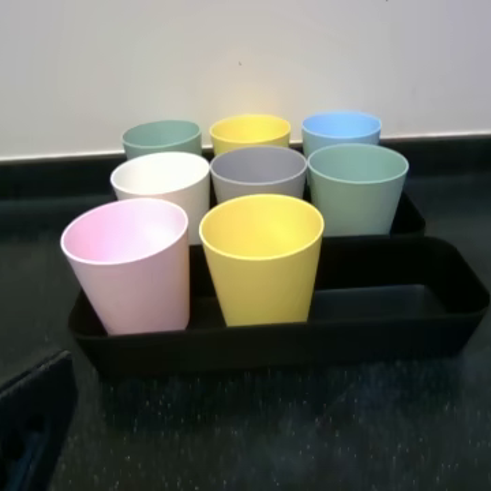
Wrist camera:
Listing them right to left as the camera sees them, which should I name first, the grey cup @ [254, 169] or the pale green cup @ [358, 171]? The pale green cup
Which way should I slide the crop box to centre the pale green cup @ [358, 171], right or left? Right
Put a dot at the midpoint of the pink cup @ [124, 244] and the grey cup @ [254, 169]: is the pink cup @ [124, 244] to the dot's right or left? Left
